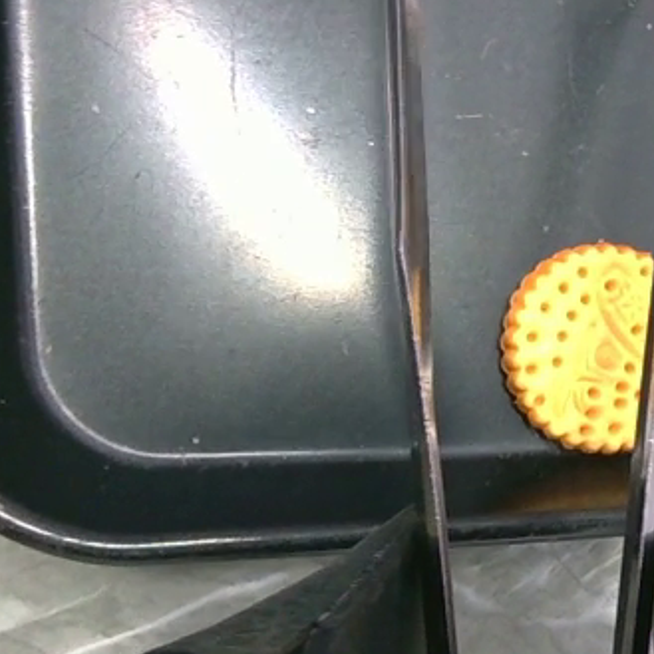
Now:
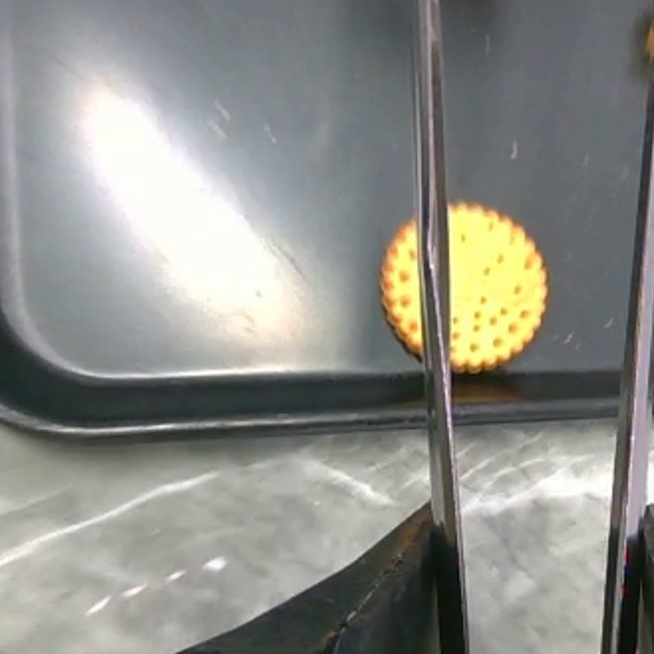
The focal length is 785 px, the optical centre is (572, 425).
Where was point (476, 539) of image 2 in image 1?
[594, 650]
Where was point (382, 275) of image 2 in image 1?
[504, 333]
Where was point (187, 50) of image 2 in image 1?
[263, 23]
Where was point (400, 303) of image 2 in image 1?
[525, 369]
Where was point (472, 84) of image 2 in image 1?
[625, 75]
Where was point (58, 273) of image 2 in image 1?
[91, 320]
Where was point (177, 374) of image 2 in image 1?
[238, 452]
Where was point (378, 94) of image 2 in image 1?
[505, 86]
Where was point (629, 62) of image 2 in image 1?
out of view
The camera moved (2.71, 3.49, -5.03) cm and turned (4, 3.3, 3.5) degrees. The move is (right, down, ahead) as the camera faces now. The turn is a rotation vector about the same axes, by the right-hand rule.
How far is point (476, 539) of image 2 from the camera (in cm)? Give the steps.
Same point in image 1: (594, 650)
Lens distortion: small
Corrected for the turn = (594, 650) rotated by (-4, -3.3, -3.5) degrees = (564, 710)
Parallax in y = 710 - 539 = 171 px
Pixels from centre = 710 - 425 = 285 px
Depth = (focal length * move down - pixels from centre * move ahead) / parallax = (785 * 3.49 - 285 * (-5.03)) / 171 = (2739.65 - (-1433.55)) / 171 = 4173.2 / 171 = 24.4 cm
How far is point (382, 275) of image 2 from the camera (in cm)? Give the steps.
Same point in image 1: (504, 333)
Lens distortion: small
Corrected for the turn = (504, 333) rotated by (-4, -3.3, -3.5) degrees = (455, 393)
Parallax in y = 393 - 275 = 118 px
Pixels from centre = 393 - 425 = -32 px
Depth = (focal length * move down - pixels from centre * move ahead) / parallax = (785 * 3.49 - (-32) * (-5.03)) / 118 = (2739.65 - 160.96) / 118 = 2578.69 / 118 = 21.9 cm
